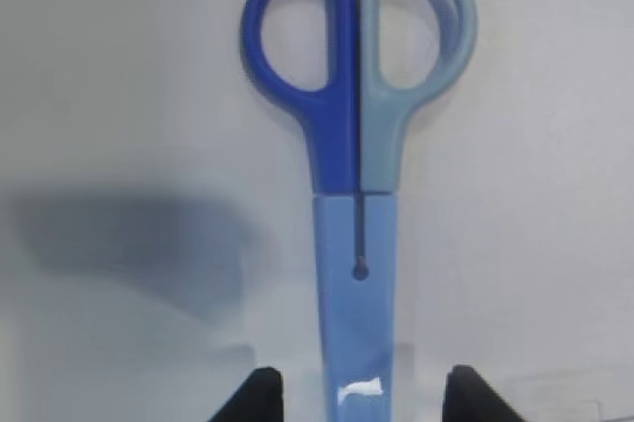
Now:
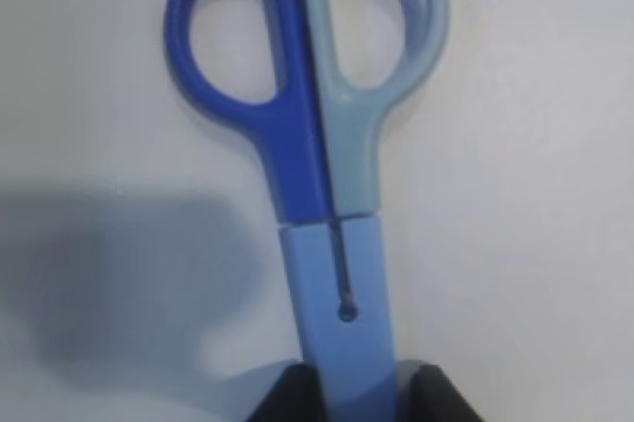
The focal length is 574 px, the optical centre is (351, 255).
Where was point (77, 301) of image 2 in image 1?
[169, 263]
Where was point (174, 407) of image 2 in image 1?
[245, 350]
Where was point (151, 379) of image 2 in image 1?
[226, 327]
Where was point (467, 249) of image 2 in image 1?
[485, 221]
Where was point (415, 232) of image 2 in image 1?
[441, 206]
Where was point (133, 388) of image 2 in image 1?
[213, 335]
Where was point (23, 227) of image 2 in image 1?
[128, 204]
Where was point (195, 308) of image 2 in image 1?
[262, 269]
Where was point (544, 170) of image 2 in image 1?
[549, 154]
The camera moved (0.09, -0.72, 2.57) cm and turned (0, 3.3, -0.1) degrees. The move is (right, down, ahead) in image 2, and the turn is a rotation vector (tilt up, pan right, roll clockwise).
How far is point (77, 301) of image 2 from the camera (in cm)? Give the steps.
Same point in image 1: (169, 263)
Lens distortion: small
Without the rotation = (169, 263) rotated by (0, -3.3, 0.1) degrees = (132, 263)
Shift in x = 132 - 77 = 55 px
Pixels from centre = 132 - 351 = -219 px
Depth = (focal length × move right - pixels from centre × move ahead) / shift = (574 × 0.09 - (-219) × 2.57) / 55 = (51.66 - (-562.83)) / 55 = 614.49 / 55 = 11.2 cm
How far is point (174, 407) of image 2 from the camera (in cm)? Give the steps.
Same point in image 1: (245, 350)
Lens distortion: small
Without the rotation = (245, 350) rotated by (0, -3.3, 0.1) degrees = (210, 351)
Shift in y = 351 - 407 = -56 px
Pixels from centre = 351 - 255 = 96 px
Depth = (focal length × move down - pixels from centre × move ahead) / shift = (574 × (-0.72) - 96 × 2.57) / (-56) = (-413.28 - 246.72) / (-56) = -660 / (-56) = 11.8 cm
